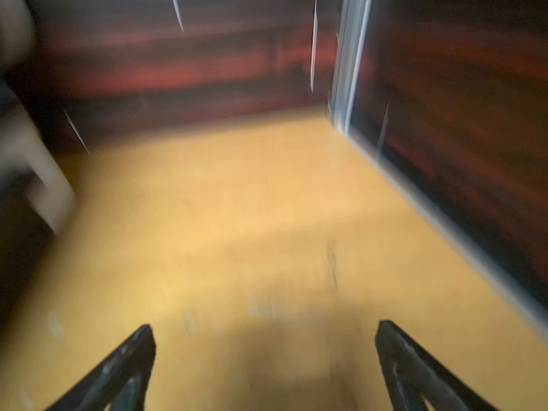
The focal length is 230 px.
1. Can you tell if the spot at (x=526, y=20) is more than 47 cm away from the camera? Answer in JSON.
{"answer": false}
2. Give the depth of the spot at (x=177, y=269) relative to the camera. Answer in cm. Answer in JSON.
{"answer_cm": 21.0}
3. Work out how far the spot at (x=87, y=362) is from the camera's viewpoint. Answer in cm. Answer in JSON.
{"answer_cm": 15.8}
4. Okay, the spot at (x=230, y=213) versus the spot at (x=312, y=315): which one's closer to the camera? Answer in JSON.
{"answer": "spot at (x=312, y=315)"}
